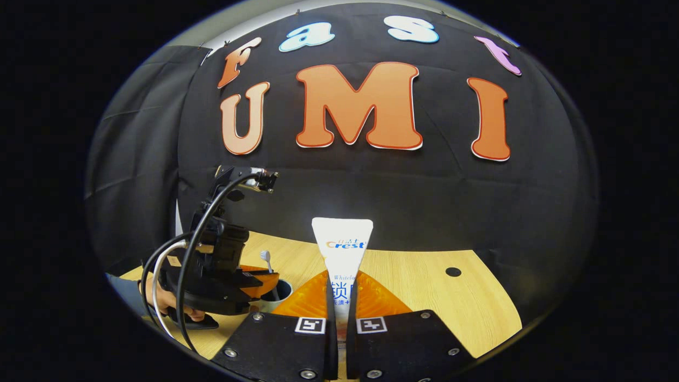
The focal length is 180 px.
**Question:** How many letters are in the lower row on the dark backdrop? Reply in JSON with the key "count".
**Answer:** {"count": 3}

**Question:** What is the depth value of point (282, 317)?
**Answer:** 5.9 centimeters.

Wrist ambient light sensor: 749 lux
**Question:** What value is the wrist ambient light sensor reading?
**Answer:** The wrist ambient light sensor reads 749 lux.

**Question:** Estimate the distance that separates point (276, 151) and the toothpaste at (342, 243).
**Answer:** 51.3 centimeters.

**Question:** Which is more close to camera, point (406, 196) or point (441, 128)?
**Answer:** Point (441, 128).

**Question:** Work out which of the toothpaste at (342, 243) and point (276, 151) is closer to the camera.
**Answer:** The toothpaste at (342, 243).

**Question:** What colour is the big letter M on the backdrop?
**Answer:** Orange

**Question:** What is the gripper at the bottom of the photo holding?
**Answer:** A tube of Crest toothpaste

